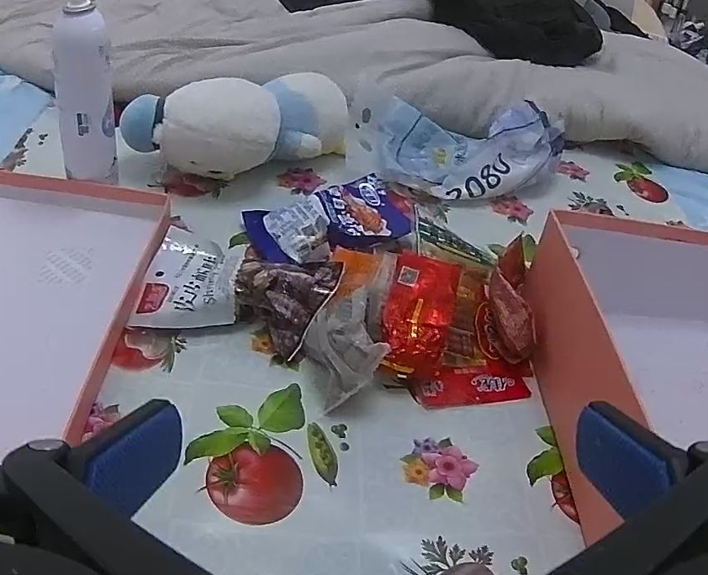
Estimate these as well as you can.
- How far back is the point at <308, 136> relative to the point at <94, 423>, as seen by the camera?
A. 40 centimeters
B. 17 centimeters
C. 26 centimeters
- C
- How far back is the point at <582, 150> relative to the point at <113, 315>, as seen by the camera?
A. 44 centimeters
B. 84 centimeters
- A
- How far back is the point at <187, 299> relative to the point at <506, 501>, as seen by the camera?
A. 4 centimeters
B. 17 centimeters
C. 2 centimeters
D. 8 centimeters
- D
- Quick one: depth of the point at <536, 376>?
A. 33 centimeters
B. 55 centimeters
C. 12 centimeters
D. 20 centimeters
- B
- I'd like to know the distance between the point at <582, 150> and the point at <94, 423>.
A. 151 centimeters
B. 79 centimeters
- B
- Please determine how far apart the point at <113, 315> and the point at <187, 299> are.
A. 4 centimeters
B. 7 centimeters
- B
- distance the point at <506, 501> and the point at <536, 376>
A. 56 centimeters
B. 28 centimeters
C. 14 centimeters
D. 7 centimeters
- C
